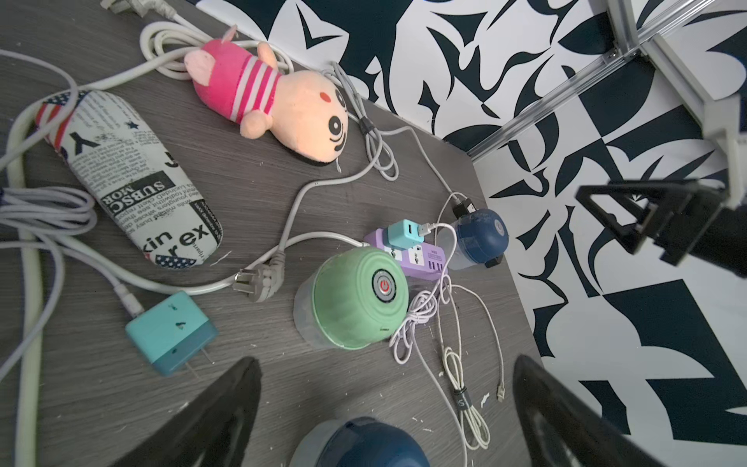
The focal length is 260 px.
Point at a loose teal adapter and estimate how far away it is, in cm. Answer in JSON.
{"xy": [171, 333], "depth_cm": 19.1}
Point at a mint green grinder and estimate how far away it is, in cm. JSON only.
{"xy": [356, 299], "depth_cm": 21.3}
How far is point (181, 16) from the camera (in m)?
0.316
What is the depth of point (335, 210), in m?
0.382
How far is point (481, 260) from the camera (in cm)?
46.4
